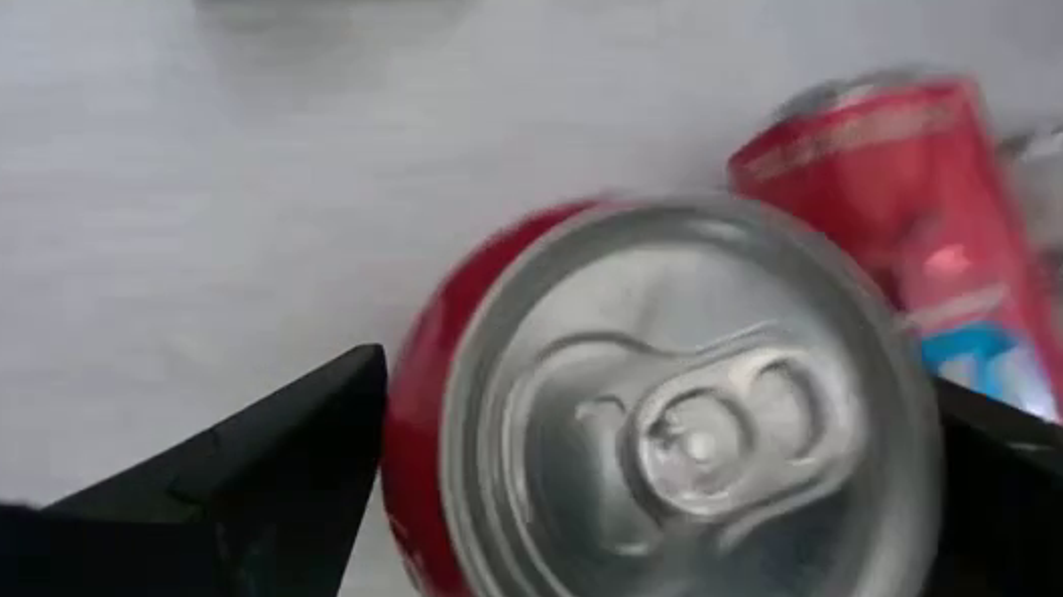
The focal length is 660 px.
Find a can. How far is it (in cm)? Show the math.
Pixel: (868, 160)
Edge pixels: (806, 93), (1052, 317)
Apparent size = sqrt((1052 - 806)**2 + (317 - 93)**2) = 333 px
True size ~ 7.8 cm
Distance from the camera = focal length * true size / apparent size = 660 * 7.8 / 333 = 15.5 cm
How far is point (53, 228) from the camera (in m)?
0.178
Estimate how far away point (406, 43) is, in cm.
20.8
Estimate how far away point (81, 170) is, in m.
0.182
